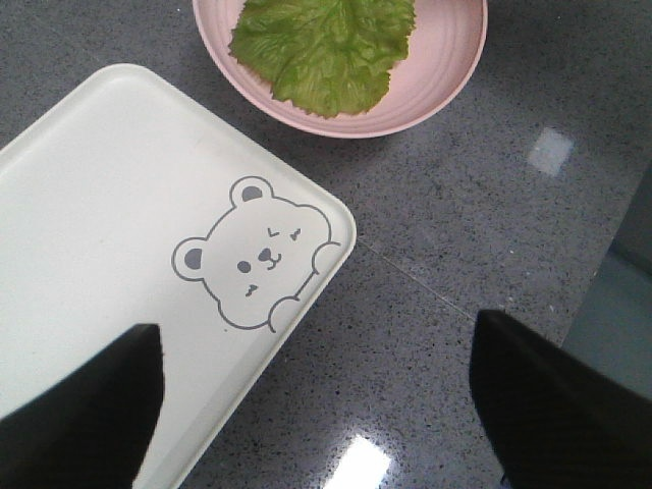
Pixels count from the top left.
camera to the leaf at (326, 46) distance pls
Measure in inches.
Its depth is about 15.6 in.
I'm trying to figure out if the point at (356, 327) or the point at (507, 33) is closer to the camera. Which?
The point at (356, 327), I think.
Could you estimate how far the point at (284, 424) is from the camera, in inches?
Roughly 13.8 in from the viewpoint.
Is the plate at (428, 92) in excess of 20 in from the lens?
no
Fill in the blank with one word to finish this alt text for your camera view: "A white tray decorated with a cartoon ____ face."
Bear
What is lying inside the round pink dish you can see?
A green lettuce leaf
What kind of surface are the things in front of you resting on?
A dark, speckled, stone-like countertop
